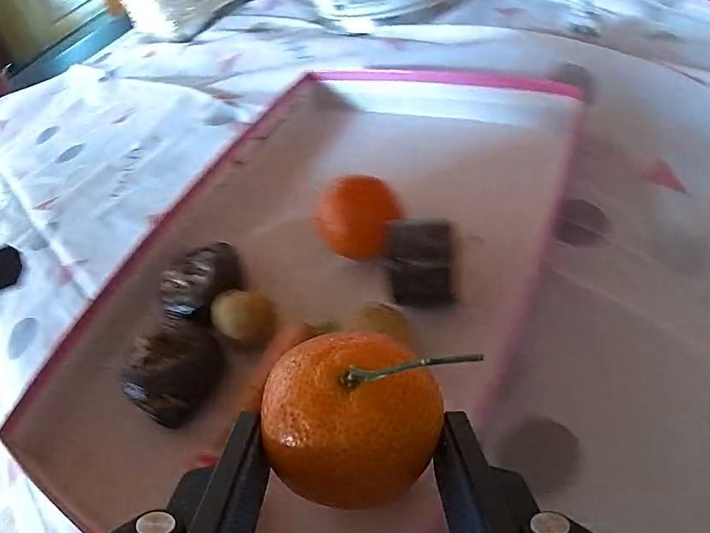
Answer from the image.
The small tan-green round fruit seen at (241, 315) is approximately 0.03 m in width.
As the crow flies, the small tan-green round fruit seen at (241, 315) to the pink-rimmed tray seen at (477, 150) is 0.16 m.
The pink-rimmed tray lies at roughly 0.28 m from the camera.
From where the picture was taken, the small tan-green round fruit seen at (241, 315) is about 0.22 m away.
